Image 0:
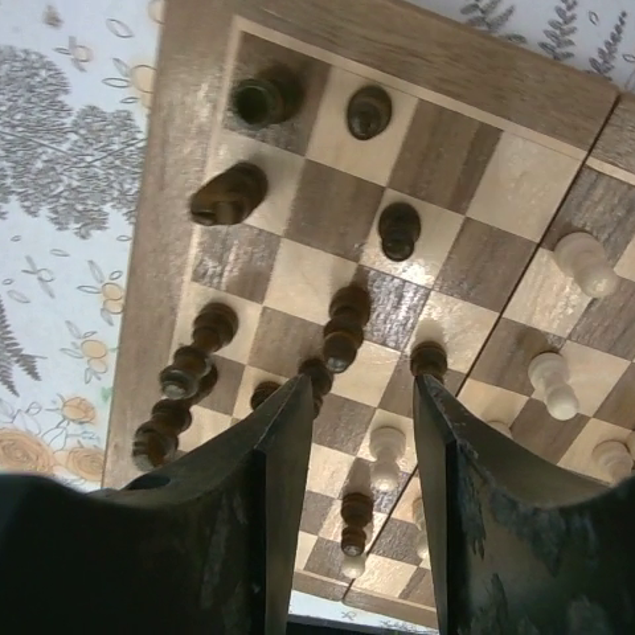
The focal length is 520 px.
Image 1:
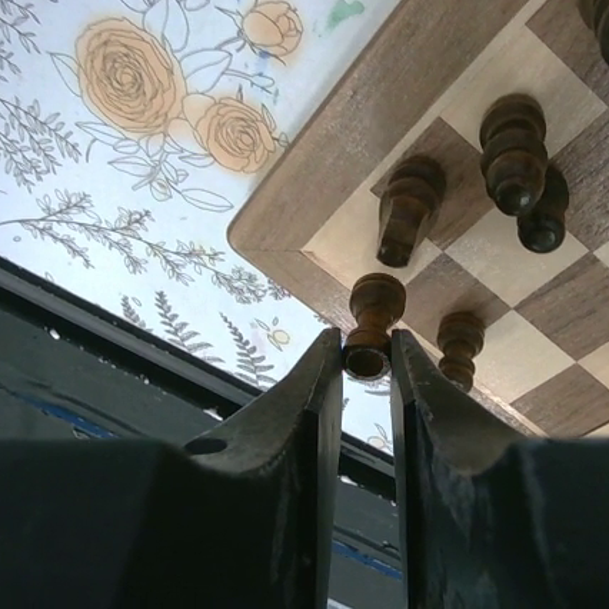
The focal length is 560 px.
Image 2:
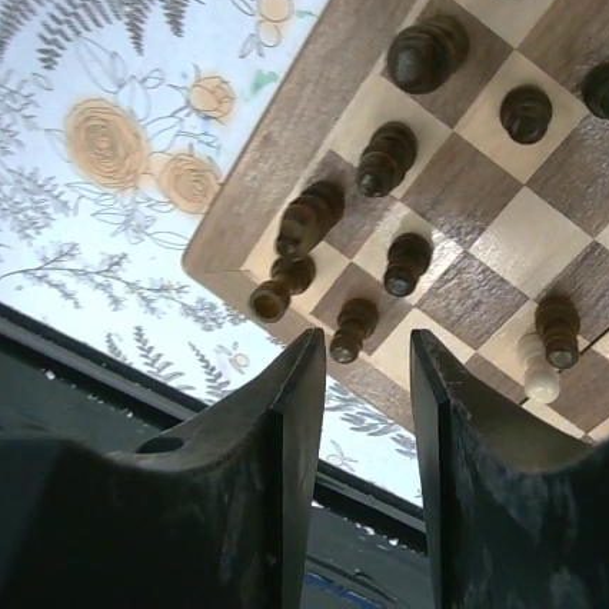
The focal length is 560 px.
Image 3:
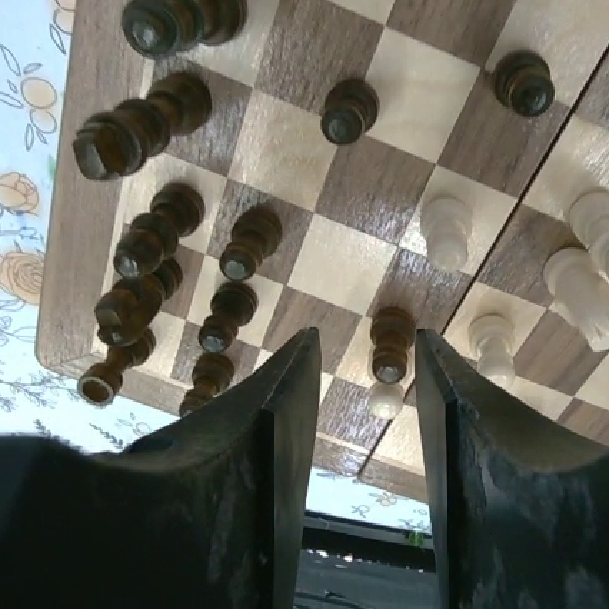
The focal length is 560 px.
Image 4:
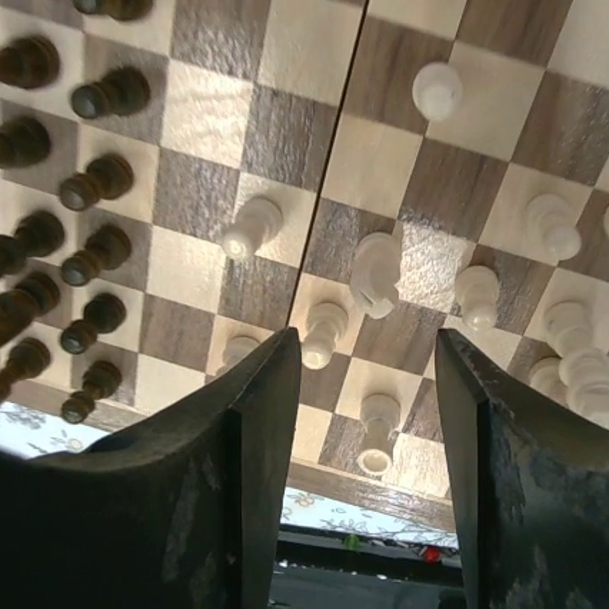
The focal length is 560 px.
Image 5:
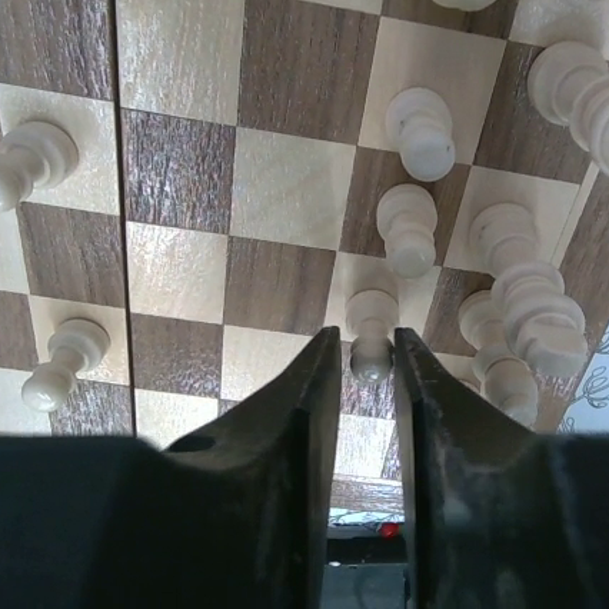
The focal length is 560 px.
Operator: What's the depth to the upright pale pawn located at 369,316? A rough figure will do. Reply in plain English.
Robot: About 16 centimetres.
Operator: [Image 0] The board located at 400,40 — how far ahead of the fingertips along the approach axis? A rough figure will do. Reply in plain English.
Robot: The board located at 400,40 is 9 centimetres ahead.
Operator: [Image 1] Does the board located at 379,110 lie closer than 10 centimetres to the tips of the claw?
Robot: Yes.
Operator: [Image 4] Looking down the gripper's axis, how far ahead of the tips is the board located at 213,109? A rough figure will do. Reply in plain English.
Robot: 8 centimetres forward.
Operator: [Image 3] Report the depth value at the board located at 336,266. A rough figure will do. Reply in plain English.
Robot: It's about 19 centimetres away.
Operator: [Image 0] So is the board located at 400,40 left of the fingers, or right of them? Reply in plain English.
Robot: The answer is right.
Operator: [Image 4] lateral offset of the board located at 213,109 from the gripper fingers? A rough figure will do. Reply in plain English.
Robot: Should be 5 centimetres left.
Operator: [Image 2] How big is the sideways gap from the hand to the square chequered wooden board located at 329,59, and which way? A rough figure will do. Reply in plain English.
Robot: Looks like 1 centimetre left.
